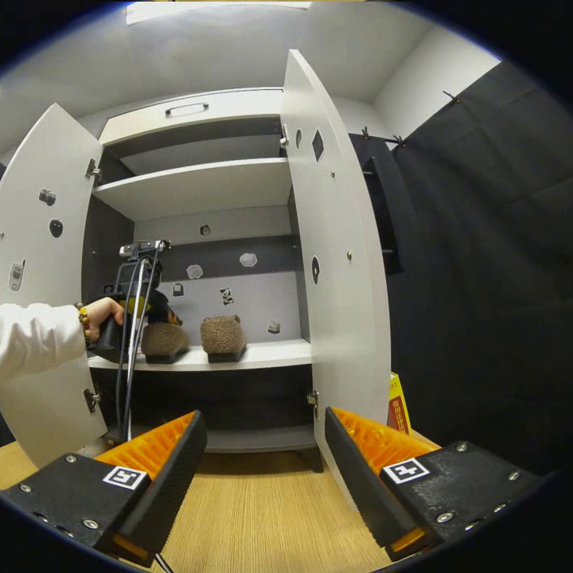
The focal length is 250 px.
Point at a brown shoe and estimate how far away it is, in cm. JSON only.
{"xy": [224, 341], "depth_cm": 40.9}
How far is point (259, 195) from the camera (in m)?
0.65
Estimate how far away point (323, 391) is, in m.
0.33
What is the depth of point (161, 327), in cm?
44.5
